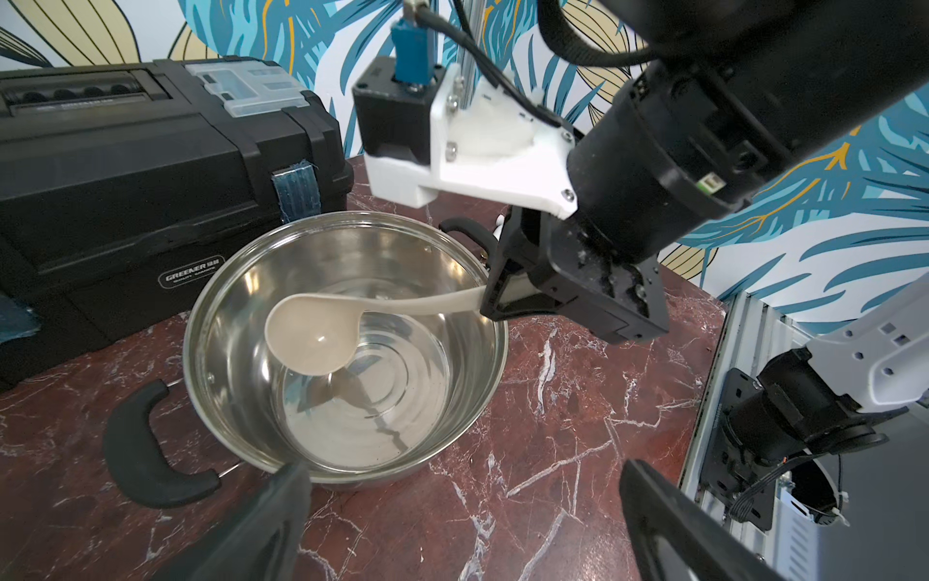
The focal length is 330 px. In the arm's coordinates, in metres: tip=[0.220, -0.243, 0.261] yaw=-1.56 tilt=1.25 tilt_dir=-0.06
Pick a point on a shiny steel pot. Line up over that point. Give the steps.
Shiny steel pot: at (350, 252)
Going straight down, the gripper lands at: (401, 572)
Offset right in the picture ≈ -0.098 m
Offset up in the picture ≈ 0.260 m
Picture right, in the arm's axes = (cos(yaw), sin(yaw)) = (cos(-1.56), sin(-1.56)) = (0.011, -1.000)
Picture up, in the arm's axes = (-sin(yaw), cos(yaw)) = (1.000, 0.011)
Move = offset right · picture right + offset up · picture up = -0.098 · (0.011, -1.000) + 0.260 · (1.000, 0.011) = (0.259, 0.101) m
Goal = tip + move = (0.220, -0.243) + (0.259, 0.101) = (0.479, -0.142) m
Distance to move = √(0.259² + 0.101²) = 0.278 m
Lined up before the move (within 0.02 m)? 0.278 ≥ 0.02, so no
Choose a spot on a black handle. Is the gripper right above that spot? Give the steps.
Black handle: at (146, 479)
Going straight down, the gripper lands at: (401, 572)
Offset right in the picture ≈ -0.153 m
Offset up in the picture ≈ 0.026 m
Picture right, in the arm's axes = (cos(yaw), sin(yaw)) = (cos(-1.56), sin(-1.56)) = (0.011, -1.000)
Picture up, in the arm's axes = (-sin(yaw), cos(yaw)) = (1.000, 0.011)
Move = offset right · picture right + offset up · picture up = -0.153 · (0.011, -1.000) + 0.026 · (1.000, 0.011) = (0.024, 0.153) m
Goal = tip + move = (0.220, -0.243) + (0.024, 0.153) = (0.244, -0.090) m
Distance to move = √(0.024² + 0.153²) = 0.155 m
Lined up (within 0.02 m)? 0.155 ≥ 0.02, so no
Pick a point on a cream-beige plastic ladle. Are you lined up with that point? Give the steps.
Cream-beige plastic ladle: at (311, 325)
Going straight down, the gripper lands at: (401, 572)
Offset right in the picture ≈ -0.116 m
Offset up in the picture ≈ 0.170 m
Picture right, in the arm's axes = (cos(yaw), sin(yaw)) = (cos(-1.56), sin(-1.56)) = (0.011, -1.000)
Picture up, in the arm's axes = (-sin(yaw), cos(yaw)) = (1.000, 0.011)
Move = offset right · picture right + offset up · picture up = -0.116 · (0.011, -1.000) + 0.170 · (1.000, 0.011) = (0.169, 0.118) m
Goal = tip + move = (0.220, -0.243) + (0.169, 0.118) = (0.389, -0.125) m
Distance to move = √(0.169² + 0.118²) = 0.206 m
Lined up (within 0.02 m)? 0.206 ≥ 0.02, so no
